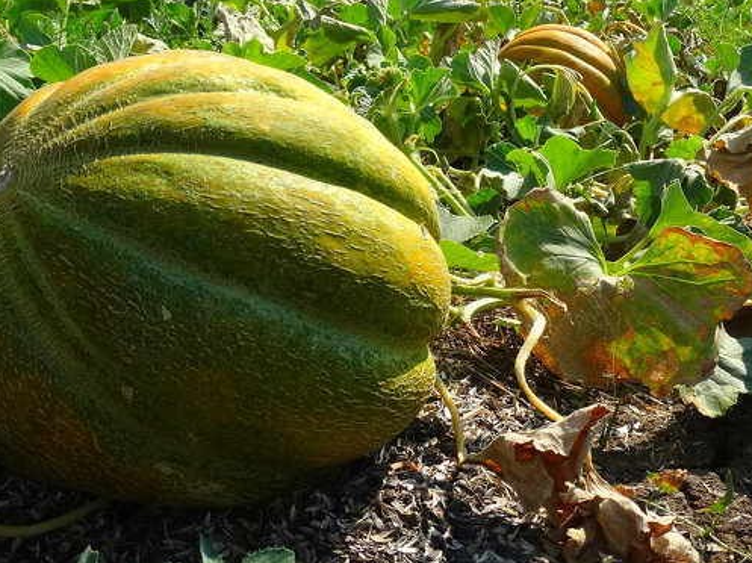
How far apart, point to point, are the green pumpkin leaf near column 624, row 297 and the ribbed green squash near column 177, row 283?
34.3 centimetres

Along the viewing direction, how far away is the green pumpkin leaf near column 624, row 297?
93.6 centimetres

Measured from the camera, is the point at column 622, row 362 farther than the ribbed green squash near column 177, row 283?
yep

how far away is the point at column 127, row 468 from the point at column 622, row 362
36.8 centimetres

